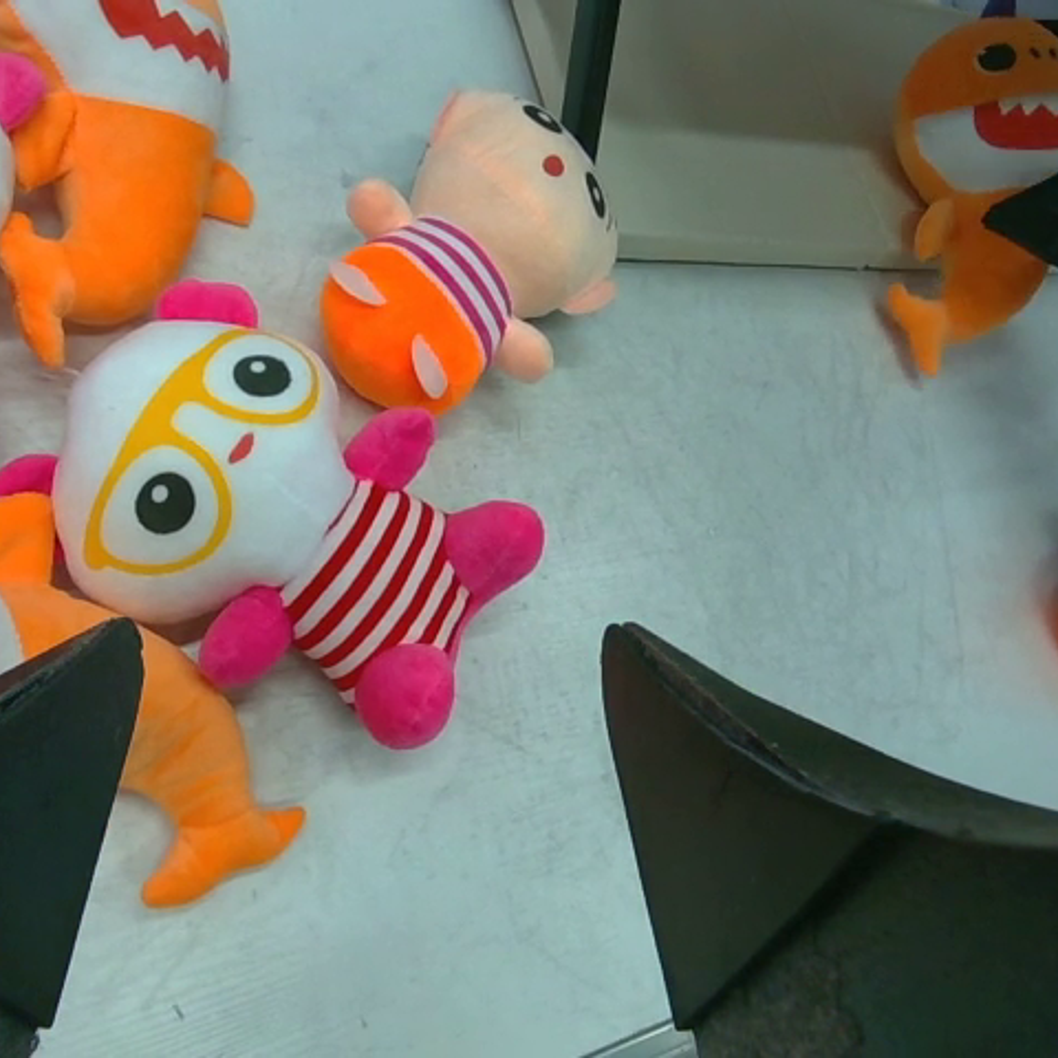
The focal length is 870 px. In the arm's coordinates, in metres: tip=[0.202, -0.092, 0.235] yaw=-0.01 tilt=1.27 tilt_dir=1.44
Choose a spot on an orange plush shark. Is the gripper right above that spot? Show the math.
Orange plush shark: pixel (122, 137)
Spot straight below the gripper: (211, 755)
Offset right in the image ≈ -0.063 m
Offset up in the image ≈ 0.246 m
Image right, in the arm's axes = (cos(yaw), sin(yaw)) = (cos(-0.01), sin(-0.01)) = (1.000, -0.010)
Image up, in the arm's axes = (-sin(yaw), cos(yaw)) = (0.010, 1.000)
Move = offset right × image right + offset up × image up = -0.063 × (1.000, -0.010) + 0.246 × (0.010, 1.000) = (-0.061, 0.247) m
New position = tip + move = (0.202, -0.092) + (-0.061, 0.247) = (0.141, 0.155) m
Length of the move = √((-0.061)² + 0.247²) = 0.254 m
Lined up (within 0.02 m)? 0.254 ≥ 0.02, so no
